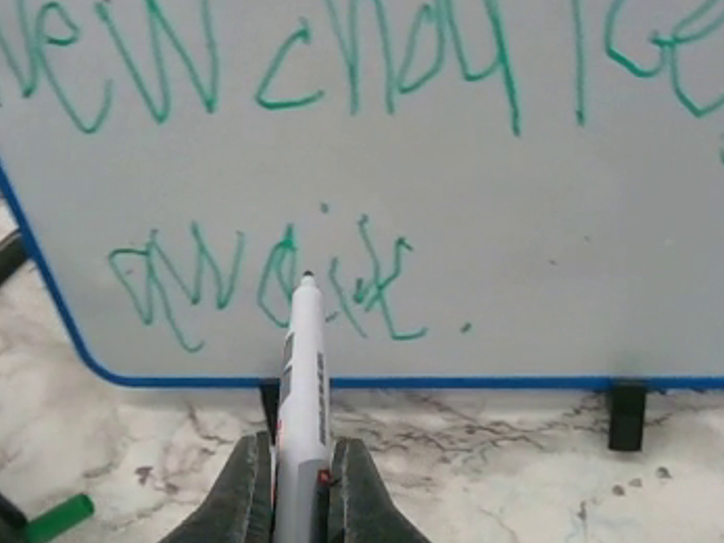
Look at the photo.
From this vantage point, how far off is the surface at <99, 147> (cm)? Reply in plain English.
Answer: As far as I can tell, the surface at <99, 147> is 30.4 cm from the camera.
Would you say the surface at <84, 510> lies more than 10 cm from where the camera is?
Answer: Yes
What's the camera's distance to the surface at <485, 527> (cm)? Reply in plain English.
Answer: The distance between the lens and the surface at <485, 527> is 31.9 cm.
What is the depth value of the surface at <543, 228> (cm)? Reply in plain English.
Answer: The surface at <543, 228> lies at roughly 28.9 cm from the camera.
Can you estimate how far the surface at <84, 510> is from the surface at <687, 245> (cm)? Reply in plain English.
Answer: The distance from the surface at <687, 245> to the surface at <84, 510> is 24.8 cm.
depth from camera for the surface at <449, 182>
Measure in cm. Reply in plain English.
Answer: As far as I can tell, the surface at <449, 182> is 28.5 cm from the camera.
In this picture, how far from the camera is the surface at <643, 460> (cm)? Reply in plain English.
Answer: The camera is separated from the surface at <643, 460> by 32.0 cm.
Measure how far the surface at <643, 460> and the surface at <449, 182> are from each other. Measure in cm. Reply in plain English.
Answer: In the real scene, the surface at <643, 460> and the surface at <449, 182> are separated by 13.8 cm, point to point.
